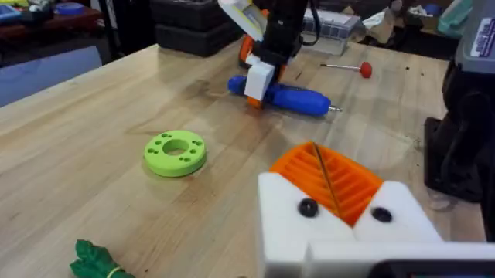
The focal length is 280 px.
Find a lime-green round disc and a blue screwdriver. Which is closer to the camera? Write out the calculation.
Lime-green round disc: pixel (175, 149), depth ~ 43.3 cm
Blue screwdriver: pixel (302, 100), depth ~ 51.4 cm
Comparison: 43.3 < 51.4
Closer to the camera: lime-green round disc
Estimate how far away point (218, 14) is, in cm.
72.9
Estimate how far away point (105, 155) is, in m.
0.421
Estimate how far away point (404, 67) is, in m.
0.753
